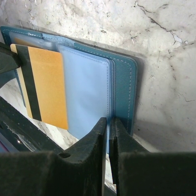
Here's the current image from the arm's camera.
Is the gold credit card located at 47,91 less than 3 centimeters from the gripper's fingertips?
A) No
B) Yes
A)
